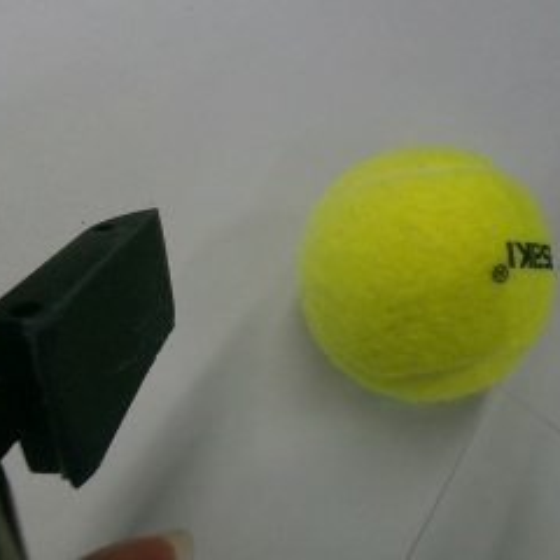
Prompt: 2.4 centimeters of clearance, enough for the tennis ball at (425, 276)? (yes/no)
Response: no

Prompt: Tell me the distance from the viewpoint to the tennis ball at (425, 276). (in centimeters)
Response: 10.6 centimeters

